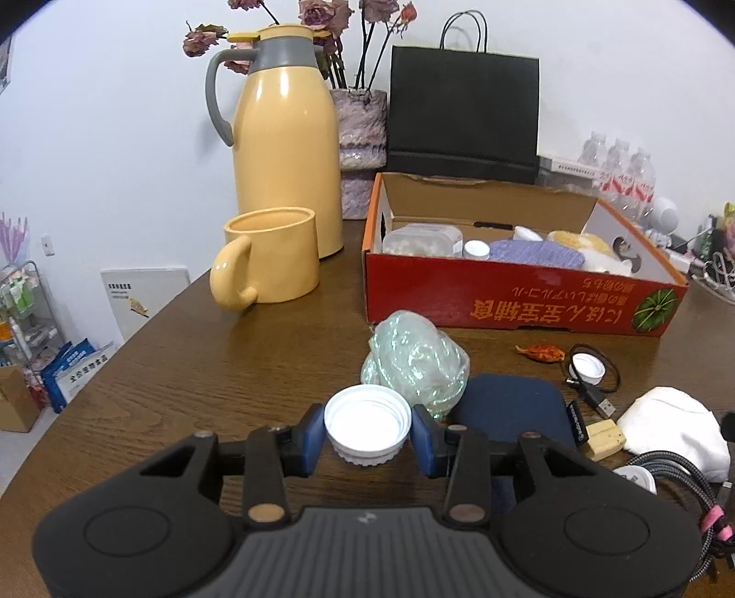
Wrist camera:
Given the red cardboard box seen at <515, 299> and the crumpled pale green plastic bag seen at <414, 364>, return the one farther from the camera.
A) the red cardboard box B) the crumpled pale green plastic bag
A)
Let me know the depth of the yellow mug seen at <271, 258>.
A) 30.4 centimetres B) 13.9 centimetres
A)
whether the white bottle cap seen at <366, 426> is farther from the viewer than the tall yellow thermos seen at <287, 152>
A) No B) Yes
A)
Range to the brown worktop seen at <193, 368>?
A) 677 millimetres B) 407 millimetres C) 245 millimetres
C)
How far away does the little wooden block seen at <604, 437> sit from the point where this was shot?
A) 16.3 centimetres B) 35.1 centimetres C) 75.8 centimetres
A)
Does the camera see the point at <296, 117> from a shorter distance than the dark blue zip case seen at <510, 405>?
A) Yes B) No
B)
